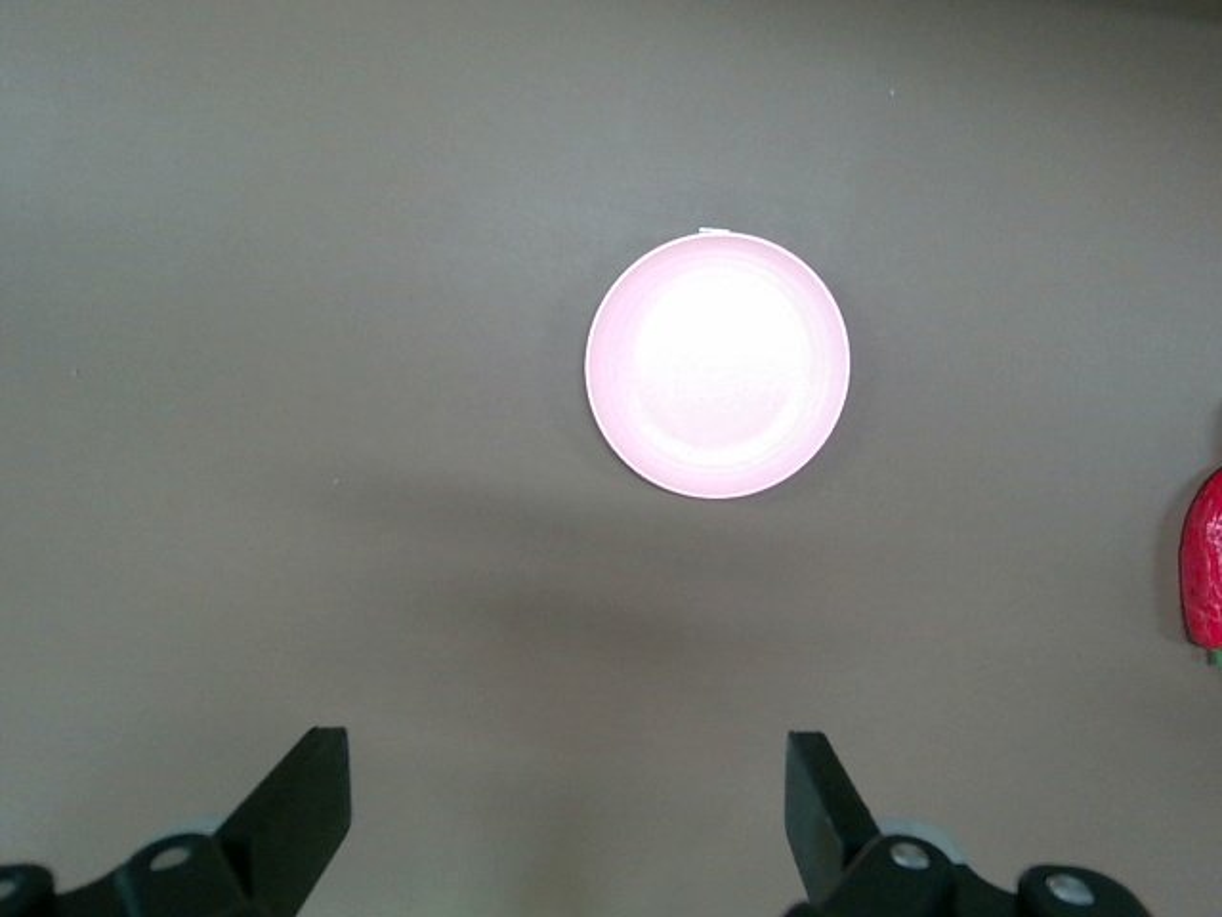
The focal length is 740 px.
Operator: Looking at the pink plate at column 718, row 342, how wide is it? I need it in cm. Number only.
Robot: 19.6
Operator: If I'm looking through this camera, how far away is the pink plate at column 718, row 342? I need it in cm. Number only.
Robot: 56.8
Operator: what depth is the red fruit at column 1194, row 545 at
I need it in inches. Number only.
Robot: 23.0
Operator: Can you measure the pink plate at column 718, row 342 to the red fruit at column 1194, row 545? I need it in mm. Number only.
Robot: 412
